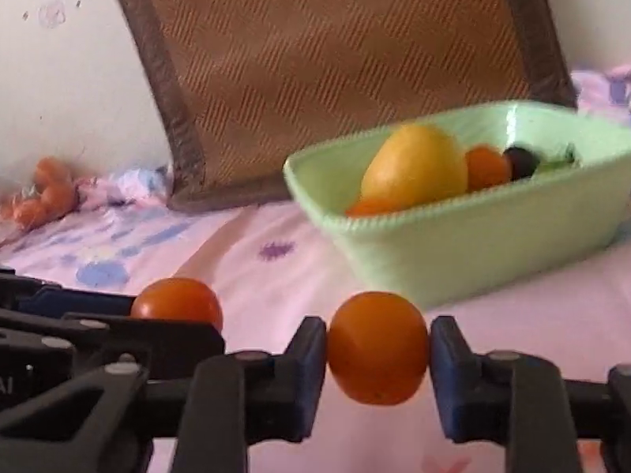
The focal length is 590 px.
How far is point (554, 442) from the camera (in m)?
0.068
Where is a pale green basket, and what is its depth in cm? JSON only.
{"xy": [443, 252], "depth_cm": 24.9}
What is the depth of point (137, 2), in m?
0.535
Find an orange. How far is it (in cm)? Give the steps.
Position in the image: (377, 334)
Edge pixels: (377, 291), (377, 404)
Size in pixels = 404 - 291 = 113 px
Real size: about 2.6 cm
Depth = focal length * real size / size in pixels = 590 * 2.6 / 113 = 13.6 cm
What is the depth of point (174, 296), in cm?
18.4
